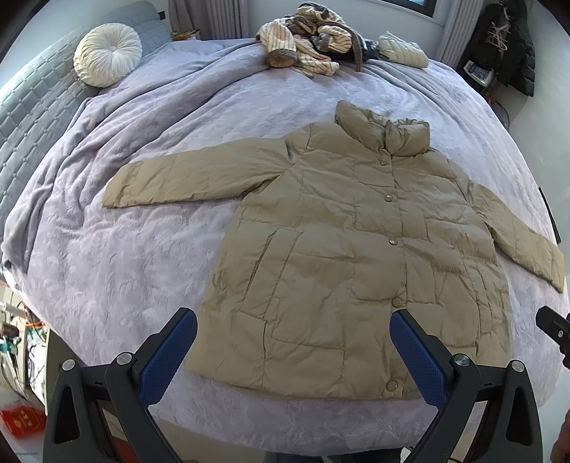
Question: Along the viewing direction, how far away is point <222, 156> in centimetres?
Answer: about 47.9 centimetres

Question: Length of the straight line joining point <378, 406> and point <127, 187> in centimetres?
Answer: about 65.2 centimetres

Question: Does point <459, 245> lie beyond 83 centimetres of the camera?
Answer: nope

